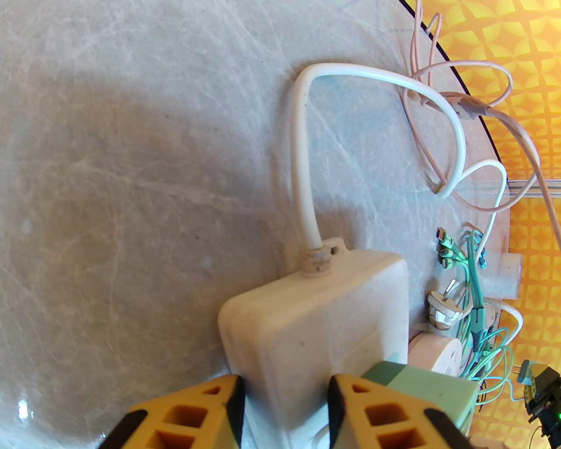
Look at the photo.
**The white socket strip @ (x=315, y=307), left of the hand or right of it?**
Right.

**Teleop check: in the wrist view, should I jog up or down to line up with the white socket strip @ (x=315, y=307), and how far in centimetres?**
2.4 centimetres up.

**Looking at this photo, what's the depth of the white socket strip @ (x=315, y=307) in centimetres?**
8.7 centimetres.

